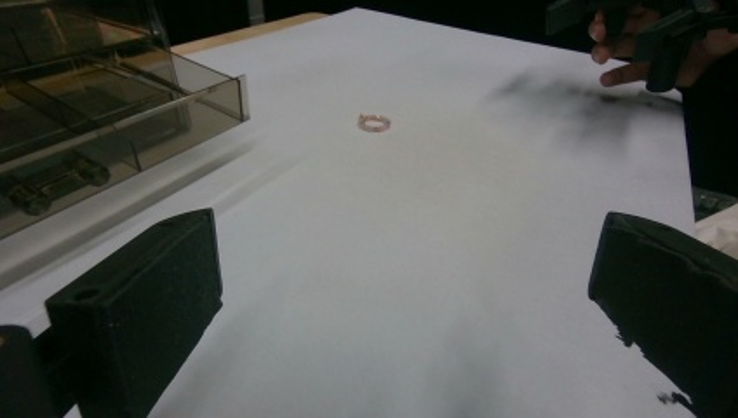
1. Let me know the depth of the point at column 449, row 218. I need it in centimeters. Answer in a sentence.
The point at column 449, row 218 sits 23.7 centimeters from the camera.
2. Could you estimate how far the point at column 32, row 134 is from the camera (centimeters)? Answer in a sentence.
Seen from the camera, the point at column 32, row 134 lies at a depth of 24.2 centimeters.
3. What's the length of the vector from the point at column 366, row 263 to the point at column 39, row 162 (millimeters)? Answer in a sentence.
A string stretched from the point at column 366, row 263 to the point at column 39, row 162 would measure 152 millimeters.
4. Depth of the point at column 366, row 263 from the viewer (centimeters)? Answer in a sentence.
The distance between the lens and the point at column 366, row 263 is 20.3 centimeters.
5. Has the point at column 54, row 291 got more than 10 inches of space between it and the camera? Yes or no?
no
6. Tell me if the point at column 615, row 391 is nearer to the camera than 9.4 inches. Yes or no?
yes
